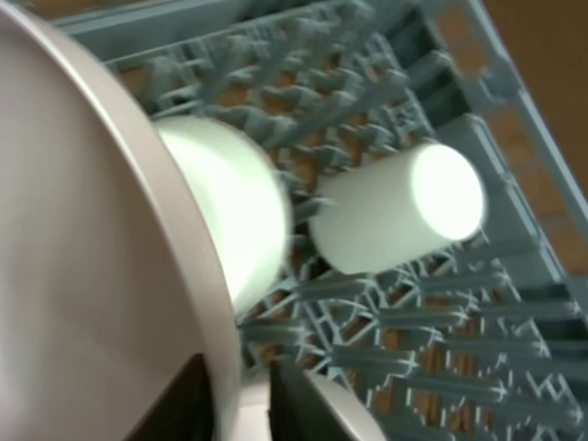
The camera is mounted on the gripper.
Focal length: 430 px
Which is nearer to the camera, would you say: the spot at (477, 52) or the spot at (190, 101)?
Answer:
spot at (190, 101)
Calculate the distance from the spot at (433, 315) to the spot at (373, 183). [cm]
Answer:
10.8
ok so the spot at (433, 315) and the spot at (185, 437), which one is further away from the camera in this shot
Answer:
spot at (433, 315)
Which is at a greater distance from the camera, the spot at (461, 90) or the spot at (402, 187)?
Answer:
spot at (461, 90)
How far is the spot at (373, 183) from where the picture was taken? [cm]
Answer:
26.5
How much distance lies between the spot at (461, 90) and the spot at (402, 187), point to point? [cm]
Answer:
20.1
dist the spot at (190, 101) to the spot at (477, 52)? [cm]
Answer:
24.3
